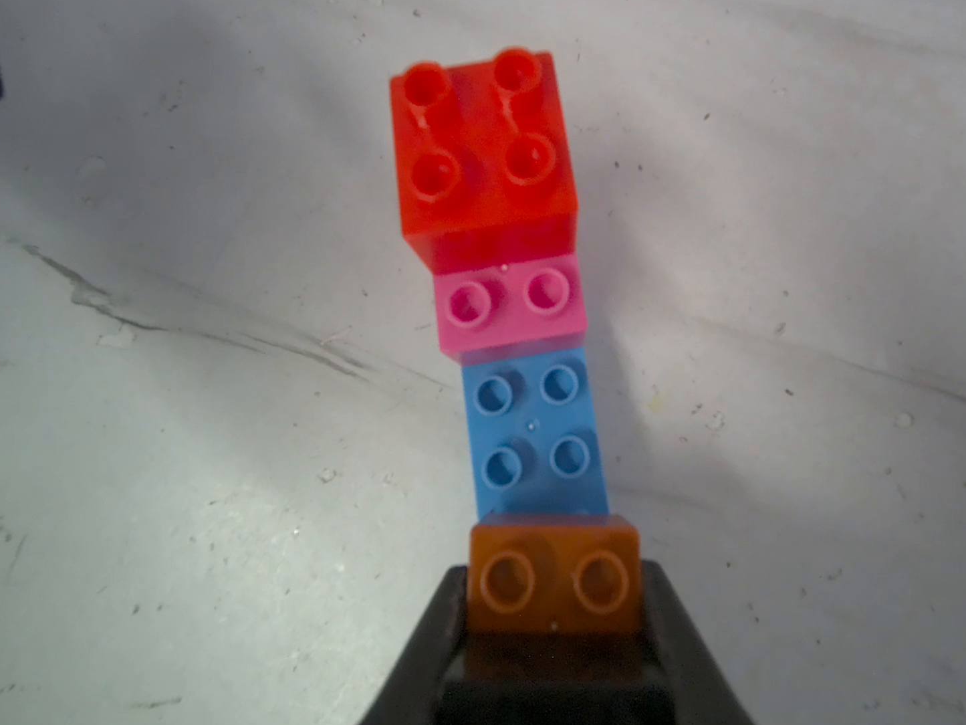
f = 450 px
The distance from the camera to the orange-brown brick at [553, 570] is 8.1cm.
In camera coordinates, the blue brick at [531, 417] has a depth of 10.6cm.
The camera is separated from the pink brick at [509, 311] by 9.2cm.
